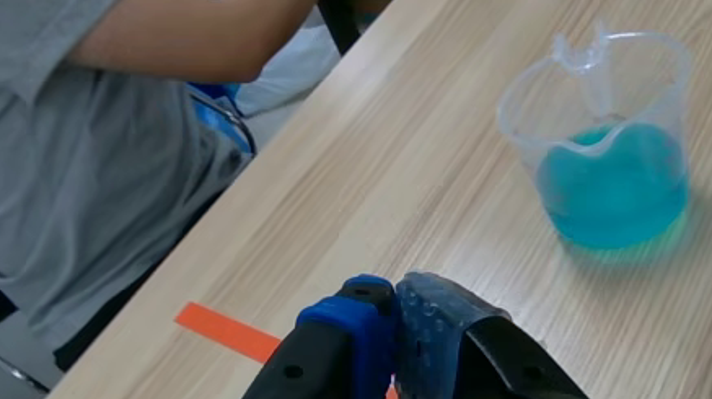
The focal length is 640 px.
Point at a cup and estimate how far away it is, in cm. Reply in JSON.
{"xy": [590, 116], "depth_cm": 37.7}
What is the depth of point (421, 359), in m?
0.09
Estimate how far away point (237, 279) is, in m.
0.48
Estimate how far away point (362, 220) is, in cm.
46.4
